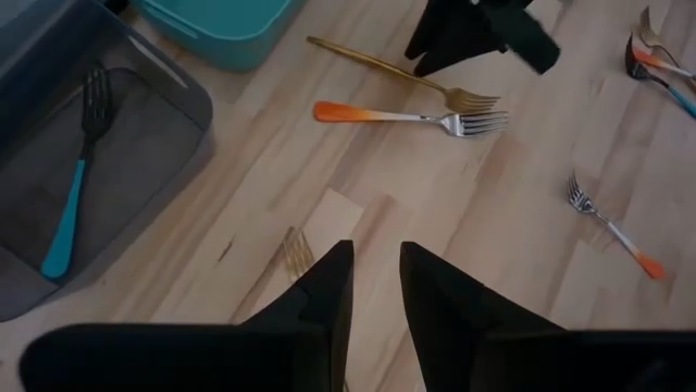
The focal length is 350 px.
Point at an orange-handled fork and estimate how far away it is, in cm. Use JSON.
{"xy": [579, 199], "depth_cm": 40.6}
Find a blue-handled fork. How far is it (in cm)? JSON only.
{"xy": [98, 98], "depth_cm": 30.7}
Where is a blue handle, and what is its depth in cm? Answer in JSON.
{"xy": [57, 261], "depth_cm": 27.8}
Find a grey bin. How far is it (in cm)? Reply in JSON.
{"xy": [61, 36], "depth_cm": 26.3}
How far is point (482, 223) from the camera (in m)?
0.375
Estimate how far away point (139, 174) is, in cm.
30.7
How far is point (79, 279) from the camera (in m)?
0.284
